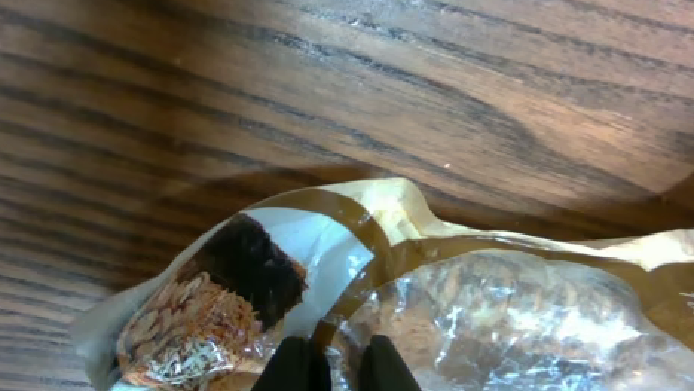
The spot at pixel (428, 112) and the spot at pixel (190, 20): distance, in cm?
4.8 cm

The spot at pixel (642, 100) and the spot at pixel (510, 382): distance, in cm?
6.8 cm

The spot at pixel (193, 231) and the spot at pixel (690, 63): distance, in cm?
11.2 cm

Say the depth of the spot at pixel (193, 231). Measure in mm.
94 mm

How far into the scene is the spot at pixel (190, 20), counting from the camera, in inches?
3.2 in

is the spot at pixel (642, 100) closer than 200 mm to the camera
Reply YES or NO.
YES

